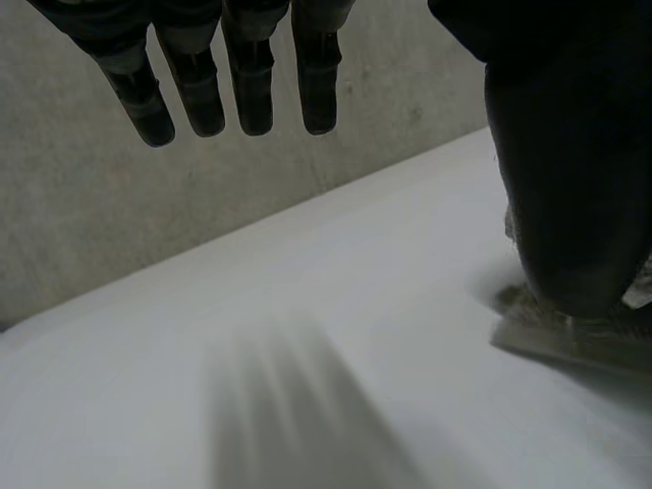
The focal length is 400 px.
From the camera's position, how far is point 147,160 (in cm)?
62.2

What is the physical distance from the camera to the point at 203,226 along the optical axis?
67.7 cm

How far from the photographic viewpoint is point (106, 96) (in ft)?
1.902

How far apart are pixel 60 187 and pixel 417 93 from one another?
632 mm

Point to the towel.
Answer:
[571,341]

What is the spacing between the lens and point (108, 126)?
0.591 meters

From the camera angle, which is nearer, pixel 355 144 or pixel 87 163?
pixel 87 163

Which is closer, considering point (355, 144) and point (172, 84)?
point (172, 84)

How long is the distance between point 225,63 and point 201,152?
0.471ft

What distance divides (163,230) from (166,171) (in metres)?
0.097

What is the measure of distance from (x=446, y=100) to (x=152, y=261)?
2.074 feet

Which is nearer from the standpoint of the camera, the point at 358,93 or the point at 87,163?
the point at 87,163

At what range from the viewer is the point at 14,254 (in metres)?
0.586

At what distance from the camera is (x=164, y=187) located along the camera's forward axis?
641 millimetres

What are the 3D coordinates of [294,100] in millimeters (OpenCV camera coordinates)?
(-55, -253, 685)

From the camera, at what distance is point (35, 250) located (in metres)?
0.594

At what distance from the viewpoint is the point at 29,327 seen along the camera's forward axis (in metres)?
0.564

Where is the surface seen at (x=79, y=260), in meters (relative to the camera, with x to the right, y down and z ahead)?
(-0.386, 0.019, 0.620)
